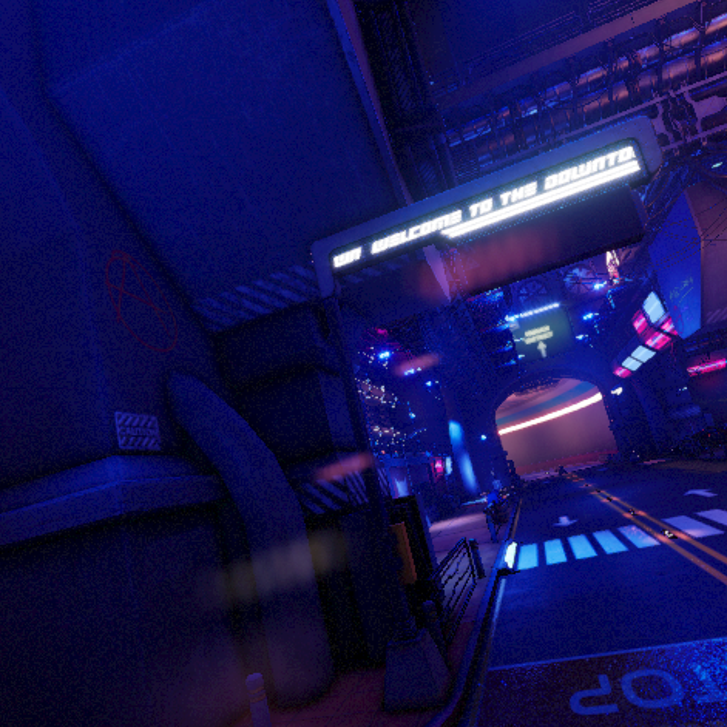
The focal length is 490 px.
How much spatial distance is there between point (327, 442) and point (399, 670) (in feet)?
15.9

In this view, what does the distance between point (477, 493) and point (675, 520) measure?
112ft

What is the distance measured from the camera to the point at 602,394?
56700mm

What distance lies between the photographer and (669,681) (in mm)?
5808

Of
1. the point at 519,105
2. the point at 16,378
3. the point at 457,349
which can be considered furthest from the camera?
the point at 457,349

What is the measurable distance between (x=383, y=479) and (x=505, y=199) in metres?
7.24

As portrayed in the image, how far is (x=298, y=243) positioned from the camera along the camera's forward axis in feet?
32.7

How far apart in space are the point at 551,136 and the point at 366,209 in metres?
17.3

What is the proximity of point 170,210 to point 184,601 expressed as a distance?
6.99 meters

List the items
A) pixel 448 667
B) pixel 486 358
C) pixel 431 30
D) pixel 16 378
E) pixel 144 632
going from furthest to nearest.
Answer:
pixel 431 30 > pixel 486 358 > pixel 16 378 > pixel 448 667 > pixel 144 632

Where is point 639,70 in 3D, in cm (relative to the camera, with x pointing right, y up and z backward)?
(1175, 1226, -2163)

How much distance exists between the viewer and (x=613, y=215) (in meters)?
7.00

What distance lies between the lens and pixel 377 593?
341 inches

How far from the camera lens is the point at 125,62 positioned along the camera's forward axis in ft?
28.2

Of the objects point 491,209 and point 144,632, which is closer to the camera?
point 144,632

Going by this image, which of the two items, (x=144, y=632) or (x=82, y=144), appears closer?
(x=144, y=632)

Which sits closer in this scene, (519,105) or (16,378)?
(16,378)

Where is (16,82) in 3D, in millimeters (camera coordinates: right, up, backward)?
(-5389, 4317, -8444)

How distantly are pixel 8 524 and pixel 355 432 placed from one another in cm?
516

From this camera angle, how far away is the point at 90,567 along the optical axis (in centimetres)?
692

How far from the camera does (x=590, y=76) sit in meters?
22.0

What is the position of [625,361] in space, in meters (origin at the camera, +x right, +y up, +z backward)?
(24.94, -0.04, -45.82)

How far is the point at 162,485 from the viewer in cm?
740
